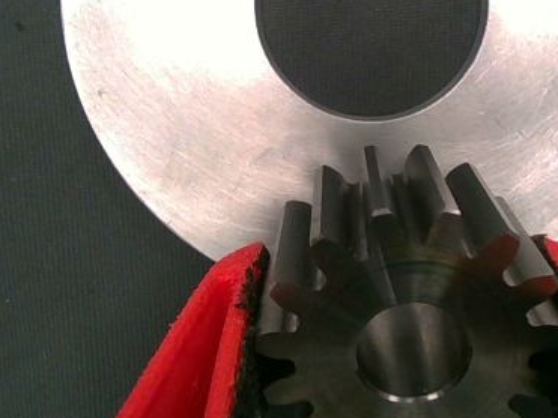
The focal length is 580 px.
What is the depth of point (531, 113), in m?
0.131
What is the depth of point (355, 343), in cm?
7.7
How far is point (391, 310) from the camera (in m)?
0.077
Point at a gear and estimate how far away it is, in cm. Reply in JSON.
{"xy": [418, 325], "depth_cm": 7.8}
